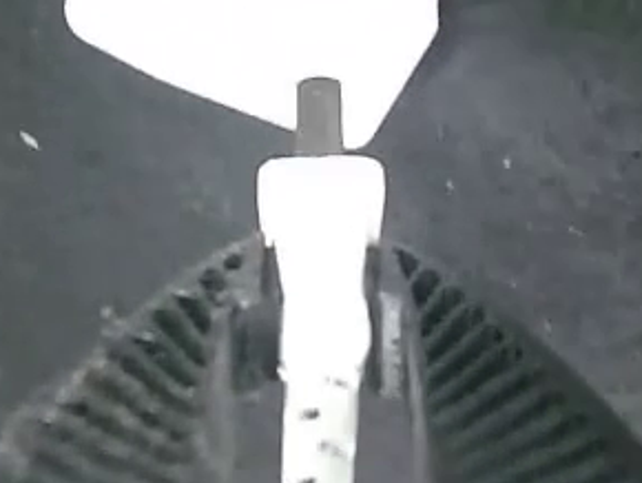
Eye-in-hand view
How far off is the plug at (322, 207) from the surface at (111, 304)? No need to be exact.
about 10 cm

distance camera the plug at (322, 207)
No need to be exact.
about 13 cm

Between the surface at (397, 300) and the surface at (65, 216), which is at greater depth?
the surface at (65, 216)

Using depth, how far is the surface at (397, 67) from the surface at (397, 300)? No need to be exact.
about 4 cm

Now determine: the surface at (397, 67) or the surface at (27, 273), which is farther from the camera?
the surface at (27, 273)

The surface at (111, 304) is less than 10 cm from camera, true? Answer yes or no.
no

